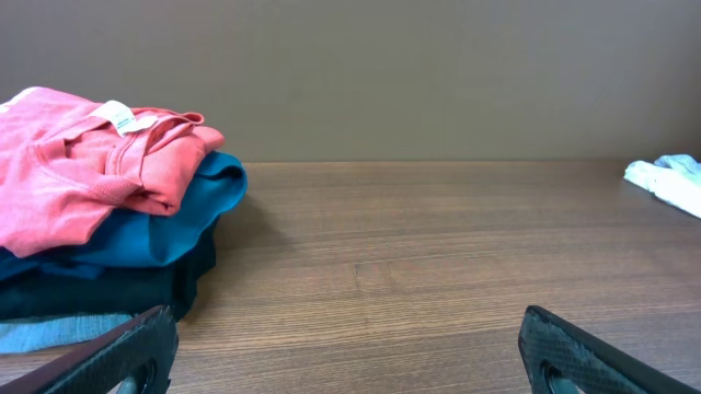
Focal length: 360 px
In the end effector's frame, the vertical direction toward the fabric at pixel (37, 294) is down.
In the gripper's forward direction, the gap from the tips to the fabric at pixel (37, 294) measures 12.3 cm.
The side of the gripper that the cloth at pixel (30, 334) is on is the left.
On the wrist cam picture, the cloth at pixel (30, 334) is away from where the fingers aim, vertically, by 14.0 cm down.
